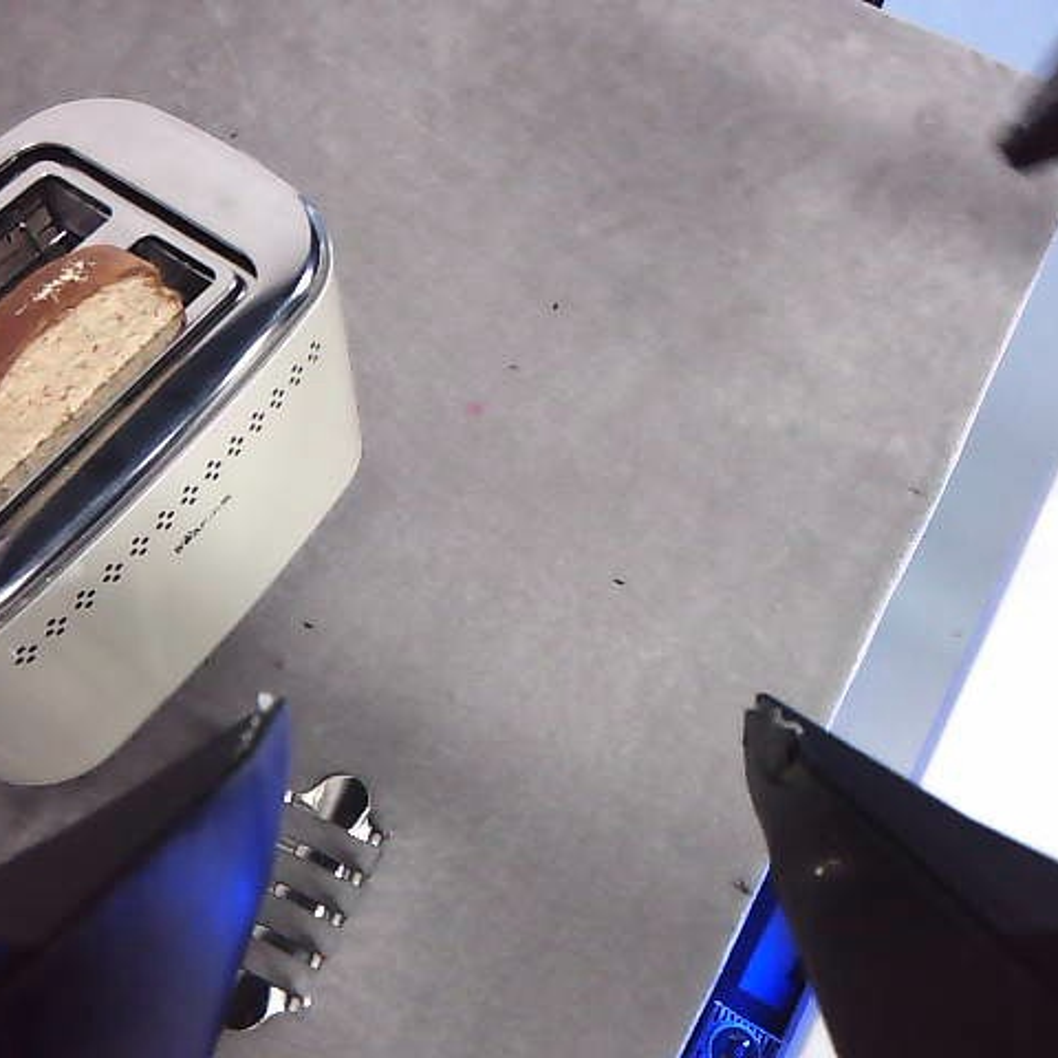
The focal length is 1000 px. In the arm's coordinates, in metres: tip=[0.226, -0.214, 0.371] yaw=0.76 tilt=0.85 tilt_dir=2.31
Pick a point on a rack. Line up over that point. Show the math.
Rack: pixel (307, 893)
Where the gripper would land: (507, 975)
Gap right in the picture ≈ -0.092 m
Gap up in the picture ≈ 0.034 m
Picture right, in the arm's axes = (cos(yaw), sin(yaw)) = (cos(0.76), sin(0.76)) = (0.725, 0.689)
Picture up, in the arm's axes = (-sin(yaw), cos(yaw)) = (-0.689, 0.725)
Move = gap right × picture right + gap up × picture up = -0.092 × (0.725, 0.689) + 0.034 × (-0.689, 0.725) = (-0.090, -0.039) m
Goal = tip + move = (0.226, -0.214) + (-0.090, -0.039) = (0.136, -0.253) m
Distance to move = √((-0.090)² + (-0.039)²) = 0.098 m
Lined up before moving (within 0.02 m)? 0.098 ≥ 0.02, so no
